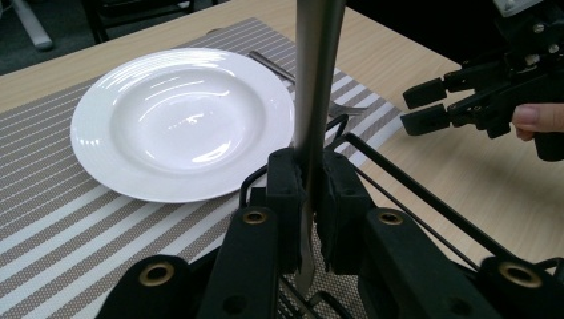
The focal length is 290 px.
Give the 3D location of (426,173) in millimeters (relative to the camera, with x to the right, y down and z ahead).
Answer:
(157, 15, 313)

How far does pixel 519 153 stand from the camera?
343 mm

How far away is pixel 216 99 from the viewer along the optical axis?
1.107ft

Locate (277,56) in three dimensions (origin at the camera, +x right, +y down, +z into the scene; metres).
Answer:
(-0.007, -0.149, 0.416)

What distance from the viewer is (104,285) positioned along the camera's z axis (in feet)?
0.711

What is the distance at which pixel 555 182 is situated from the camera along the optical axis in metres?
0.320

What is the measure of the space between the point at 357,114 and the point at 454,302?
32.3cm

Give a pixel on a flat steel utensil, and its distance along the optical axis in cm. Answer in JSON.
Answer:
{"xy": [317, 73], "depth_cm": 7.4}

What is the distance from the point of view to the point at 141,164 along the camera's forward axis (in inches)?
10.31

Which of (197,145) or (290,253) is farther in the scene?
(197,145)

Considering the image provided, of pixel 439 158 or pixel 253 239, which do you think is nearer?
pixel 253 239

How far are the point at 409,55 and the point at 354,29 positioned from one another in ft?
0.325

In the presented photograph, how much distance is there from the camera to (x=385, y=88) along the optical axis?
39.6 cm

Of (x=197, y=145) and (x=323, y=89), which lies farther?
(x=197, y=145)

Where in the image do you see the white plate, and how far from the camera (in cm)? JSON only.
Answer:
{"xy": [180, 120], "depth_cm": 31.3}

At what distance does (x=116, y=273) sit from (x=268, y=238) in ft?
0.704

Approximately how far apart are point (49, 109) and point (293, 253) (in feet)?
1.179

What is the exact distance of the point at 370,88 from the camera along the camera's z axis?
15.45 inches

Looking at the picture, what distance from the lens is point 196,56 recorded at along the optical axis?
34.3 cm
